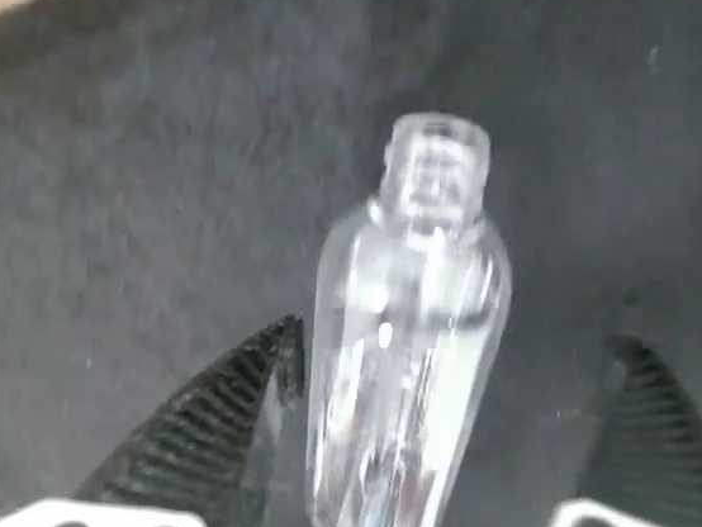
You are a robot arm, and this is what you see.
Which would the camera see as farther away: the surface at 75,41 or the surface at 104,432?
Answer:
The surface at 104,432 is the farther one.
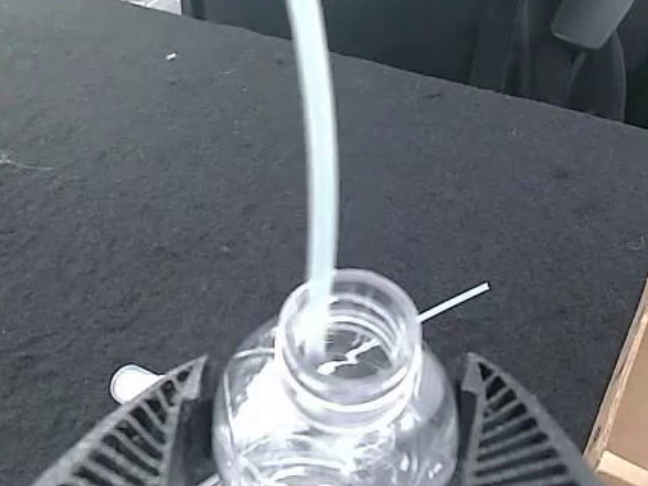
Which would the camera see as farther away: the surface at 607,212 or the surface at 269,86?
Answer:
The surface at 269,86 is the farther one.
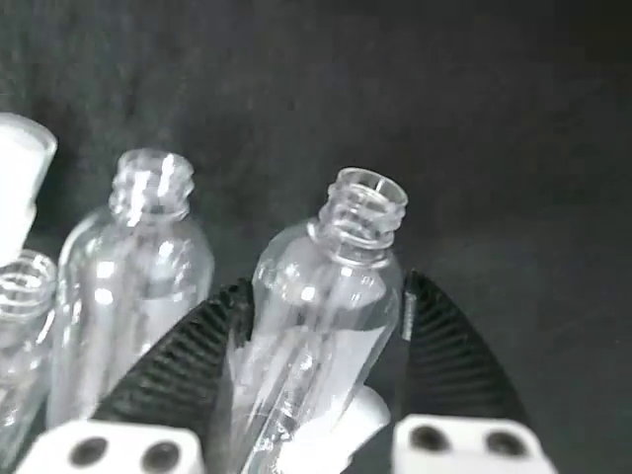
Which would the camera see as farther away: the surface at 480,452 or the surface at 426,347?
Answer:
The surface at 426,347 is the farther one.
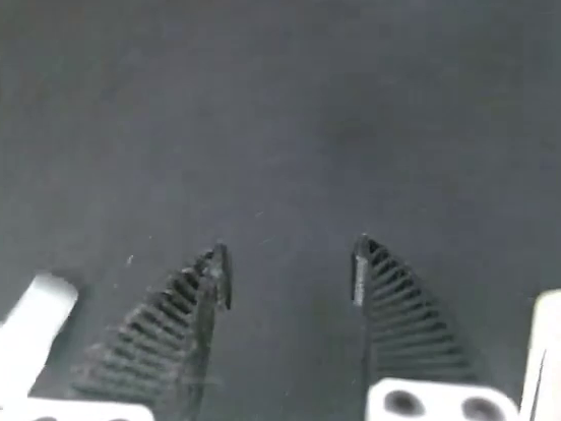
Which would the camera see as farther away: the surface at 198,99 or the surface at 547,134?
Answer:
The surface at 547,134 is the farther one.
